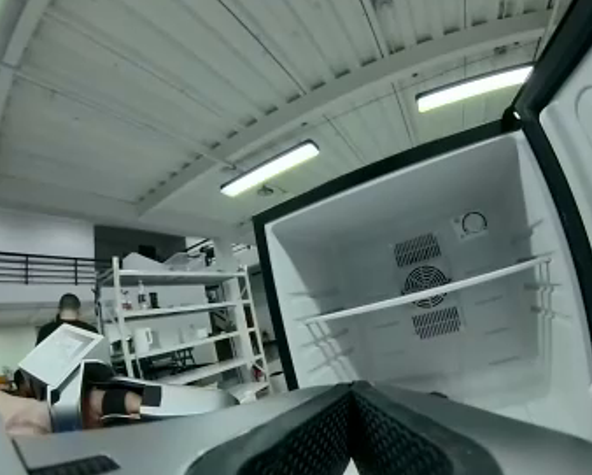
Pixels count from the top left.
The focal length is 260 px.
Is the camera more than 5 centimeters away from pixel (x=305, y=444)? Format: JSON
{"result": true}
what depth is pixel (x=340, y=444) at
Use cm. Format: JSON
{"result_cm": 8.8}
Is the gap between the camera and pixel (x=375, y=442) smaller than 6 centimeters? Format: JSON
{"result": false}
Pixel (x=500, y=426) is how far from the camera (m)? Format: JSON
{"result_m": 0.049}
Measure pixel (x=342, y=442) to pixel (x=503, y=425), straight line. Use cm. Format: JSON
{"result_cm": 6.4}
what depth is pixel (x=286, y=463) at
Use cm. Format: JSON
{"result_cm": 6.4}
